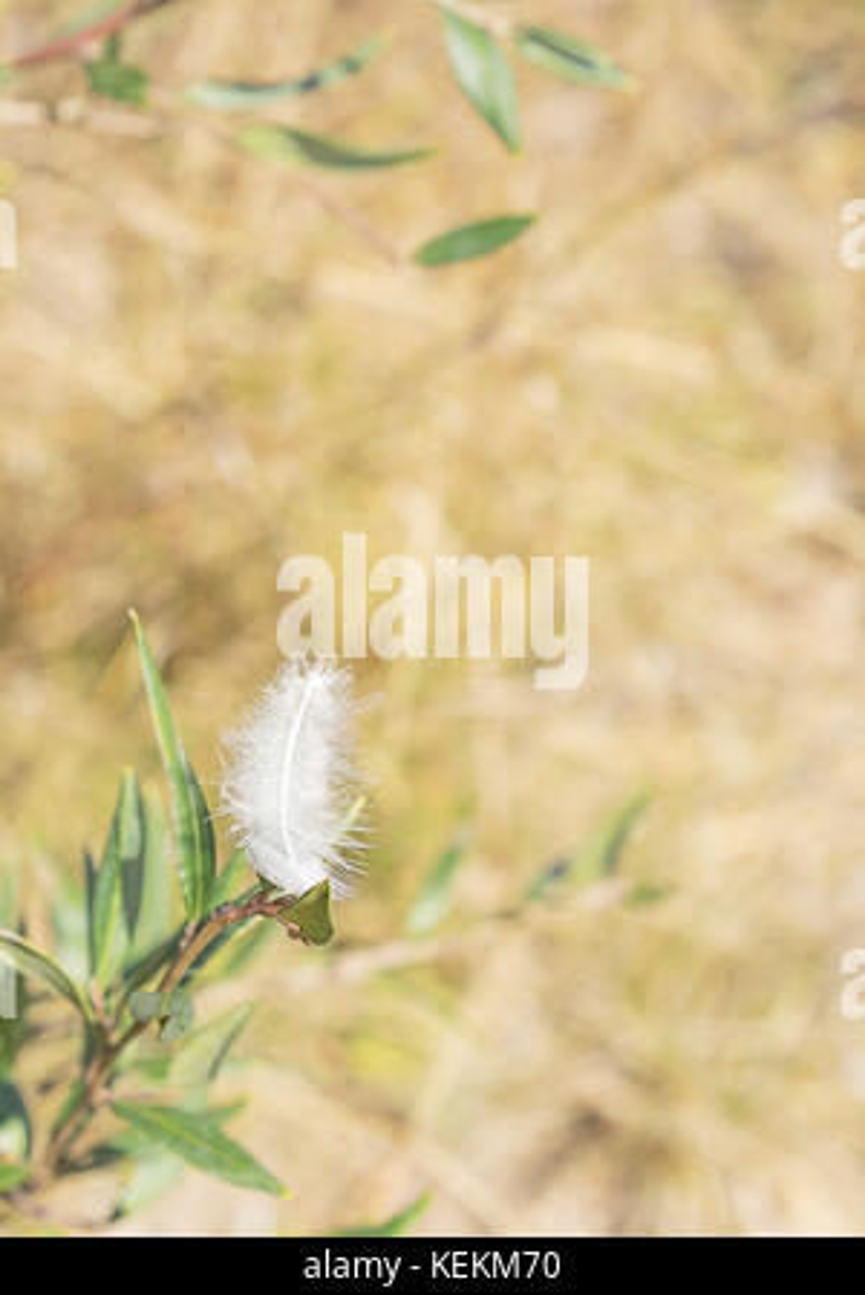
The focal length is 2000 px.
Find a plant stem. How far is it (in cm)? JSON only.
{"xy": [139, 1028], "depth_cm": 35.9}
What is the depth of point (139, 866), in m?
0.383
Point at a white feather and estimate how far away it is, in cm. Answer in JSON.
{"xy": [295, 780], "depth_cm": 32.2}
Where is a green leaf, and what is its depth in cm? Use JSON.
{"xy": [180, 791], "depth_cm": 33.5}
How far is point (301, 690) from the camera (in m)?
0.328
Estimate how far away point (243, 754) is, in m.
0.331
